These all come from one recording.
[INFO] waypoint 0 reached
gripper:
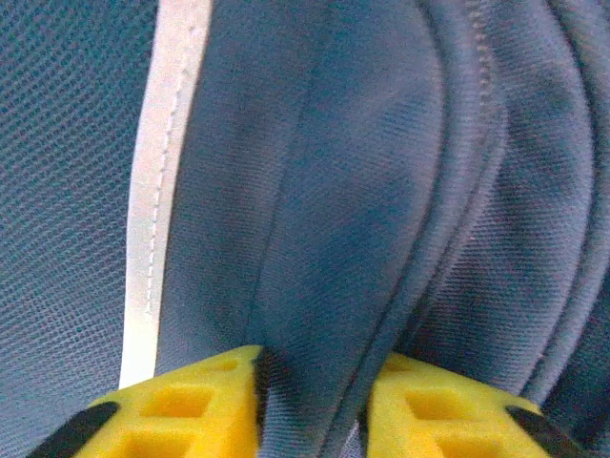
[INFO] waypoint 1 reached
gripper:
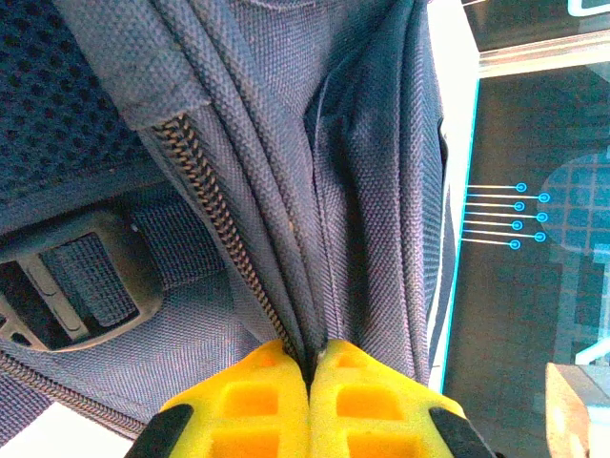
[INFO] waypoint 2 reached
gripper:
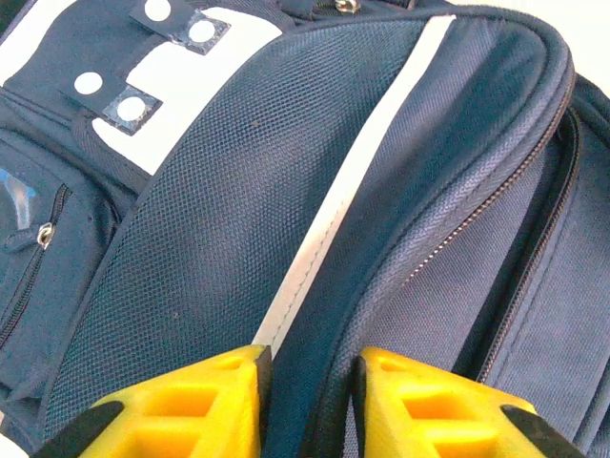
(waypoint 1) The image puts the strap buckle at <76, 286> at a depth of 11cm.
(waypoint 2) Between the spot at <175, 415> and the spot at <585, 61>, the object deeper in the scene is the spot at <585, 61>.
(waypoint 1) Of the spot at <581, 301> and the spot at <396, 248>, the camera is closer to the spot at <396, 248>.
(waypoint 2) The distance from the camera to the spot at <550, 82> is 10cm.
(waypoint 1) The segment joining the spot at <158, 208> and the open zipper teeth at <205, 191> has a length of 5cm.
